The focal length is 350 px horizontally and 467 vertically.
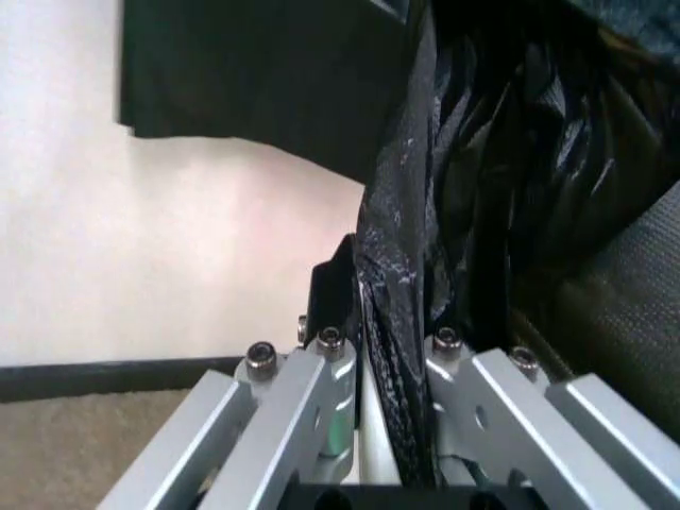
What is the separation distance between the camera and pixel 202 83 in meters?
0.248

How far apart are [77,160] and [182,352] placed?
0.255 m

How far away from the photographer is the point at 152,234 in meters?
0.355

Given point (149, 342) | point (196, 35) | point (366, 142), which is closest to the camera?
point (196, 35)

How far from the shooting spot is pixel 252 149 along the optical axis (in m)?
0.335

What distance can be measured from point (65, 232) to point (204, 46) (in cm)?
21.0

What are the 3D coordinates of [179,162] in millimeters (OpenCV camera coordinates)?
(-148, -66, 318)

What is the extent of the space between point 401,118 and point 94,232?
0.337m

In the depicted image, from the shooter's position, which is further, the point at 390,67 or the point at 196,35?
the point at 390,67

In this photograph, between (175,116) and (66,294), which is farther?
(66,294)

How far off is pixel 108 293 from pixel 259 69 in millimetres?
266

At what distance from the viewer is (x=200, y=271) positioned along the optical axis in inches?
15.93

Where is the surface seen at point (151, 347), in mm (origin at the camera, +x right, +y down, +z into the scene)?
(-250, 91, 458)

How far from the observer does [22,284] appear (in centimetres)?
33.8

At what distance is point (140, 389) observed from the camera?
0.491m

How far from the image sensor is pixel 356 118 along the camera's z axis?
30.8cm

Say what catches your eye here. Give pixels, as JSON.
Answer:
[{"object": "bag", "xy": [466, 191]}]

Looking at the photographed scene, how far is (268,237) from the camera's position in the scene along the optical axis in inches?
16.09
